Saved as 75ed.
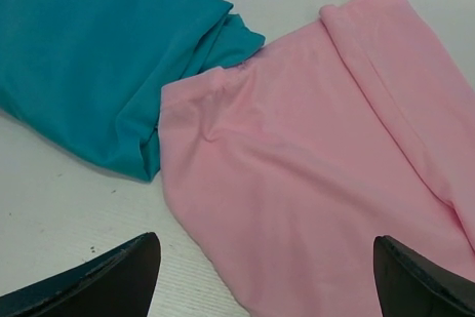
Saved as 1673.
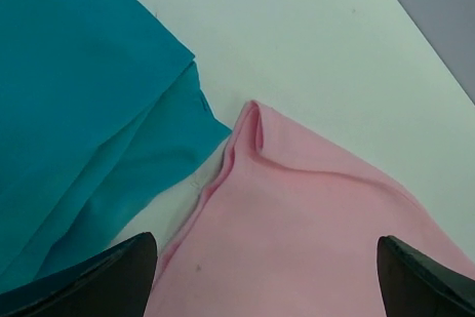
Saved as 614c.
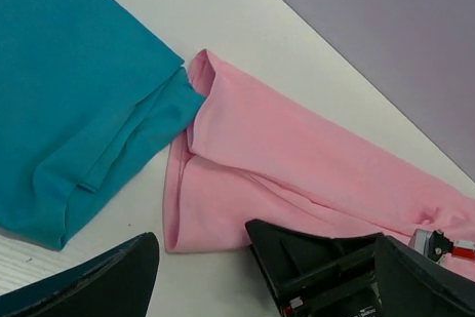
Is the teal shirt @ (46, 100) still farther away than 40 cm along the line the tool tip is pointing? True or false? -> false
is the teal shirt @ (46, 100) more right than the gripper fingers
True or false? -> false
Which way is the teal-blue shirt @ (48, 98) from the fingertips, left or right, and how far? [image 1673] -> 9.9 cm to the left
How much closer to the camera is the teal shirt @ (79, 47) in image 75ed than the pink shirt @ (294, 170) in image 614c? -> 11.0 cm
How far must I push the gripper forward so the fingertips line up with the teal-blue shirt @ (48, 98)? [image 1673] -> about 6.3 cm
